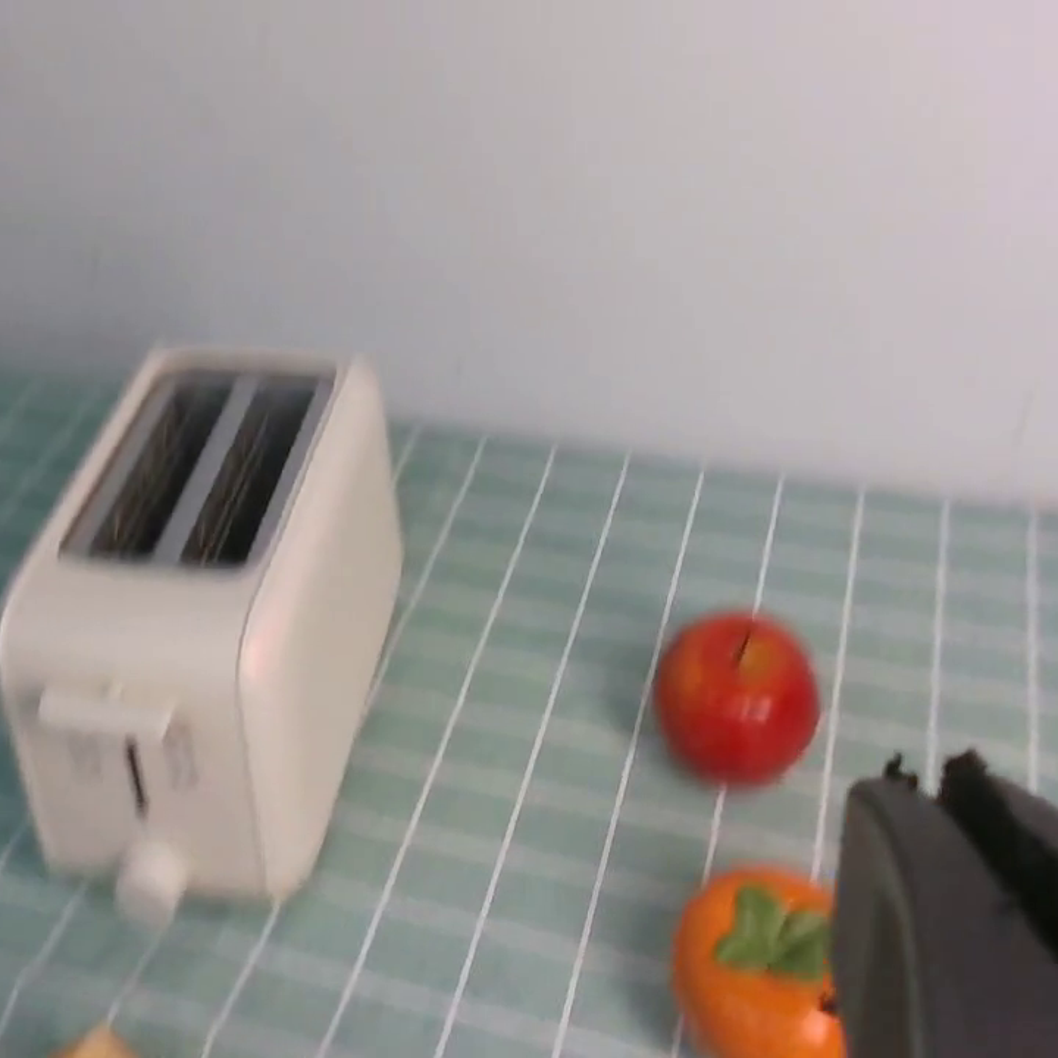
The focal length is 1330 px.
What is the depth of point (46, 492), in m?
0.899
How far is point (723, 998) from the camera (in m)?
0.530
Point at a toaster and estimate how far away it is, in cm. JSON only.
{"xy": [196, 612], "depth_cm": 54.4}
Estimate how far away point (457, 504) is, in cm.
83.8
